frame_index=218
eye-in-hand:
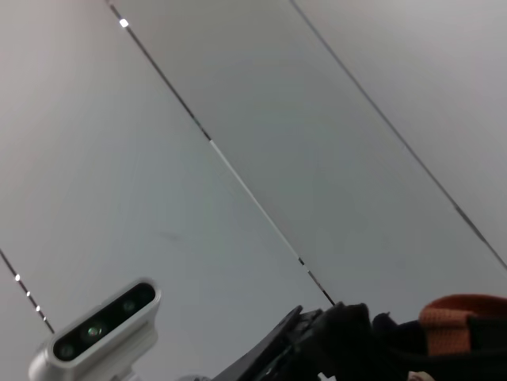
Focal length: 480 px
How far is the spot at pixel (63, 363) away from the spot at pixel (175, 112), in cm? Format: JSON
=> {"result_cm": 72}
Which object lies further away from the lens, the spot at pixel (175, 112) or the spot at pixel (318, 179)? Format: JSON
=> {"result": "spot at pixel (175, 112)"}
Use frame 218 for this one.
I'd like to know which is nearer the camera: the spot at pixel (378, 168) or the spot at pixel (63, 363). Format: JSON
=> {"result": "spot at pixel (63, 363)"}
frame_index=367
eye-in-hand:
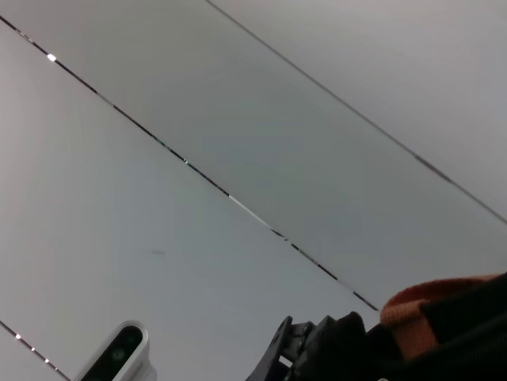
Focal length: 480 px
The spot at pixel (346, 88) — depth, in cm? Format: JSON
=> {"result_cm": 53}
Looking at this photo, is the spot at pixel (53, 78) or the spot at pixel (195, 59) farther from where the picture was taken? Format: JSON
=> {"result": "spot at pixel (53, 78)"}
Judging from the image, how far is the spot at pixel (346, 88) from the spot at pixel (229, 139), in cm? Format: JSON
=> {"result_cm": 27}
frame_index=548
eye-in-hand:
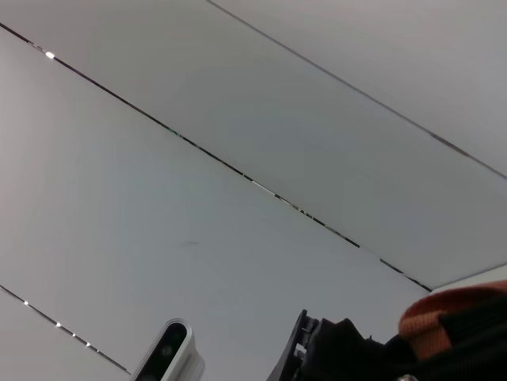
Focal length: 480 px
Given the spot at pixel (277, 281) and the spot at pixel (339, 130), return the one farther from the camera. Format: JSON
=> {"result": "spot at pixel (277, 281)"}
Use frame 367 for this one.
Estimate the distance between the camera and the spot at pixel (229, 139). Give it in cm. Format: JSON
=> {"result_cm": 76}
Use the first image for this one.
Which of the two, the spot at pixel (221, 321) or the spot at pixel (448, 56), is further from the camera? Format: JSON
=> {"result": "spot at pixel (221, 321)"}
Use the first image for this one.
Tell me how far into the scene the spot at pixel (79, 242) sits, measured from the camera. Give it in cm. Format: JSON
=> {"result_cm": 82}
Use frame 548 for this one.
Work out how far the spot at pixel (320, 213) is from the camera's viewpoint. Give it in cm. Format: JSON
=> {"result_cm": 91}
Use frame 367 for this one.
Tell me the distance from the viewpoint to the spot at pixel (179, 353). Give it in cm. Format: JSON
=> {"result_cm": 80}
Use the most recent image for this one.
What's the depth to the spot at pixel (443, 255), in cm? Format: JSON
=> {"result_cm": 79}
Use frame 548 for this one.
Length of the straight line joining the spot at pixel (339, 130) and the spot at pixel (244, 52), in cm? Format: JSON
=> {"result_cm": 17}
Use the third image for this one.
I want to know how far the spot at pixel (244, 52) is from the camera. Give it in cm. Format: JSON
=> {"result_cm": 63}
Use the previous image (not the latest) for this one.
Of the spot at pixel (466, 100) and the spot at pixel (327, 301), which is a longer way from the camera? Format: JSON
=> {"result": "spot at pixel (327, 301)"}
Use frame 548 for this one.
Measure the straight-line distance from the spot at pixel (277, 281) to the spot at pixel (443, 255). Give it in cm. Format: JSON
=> {"result_cm": 30}
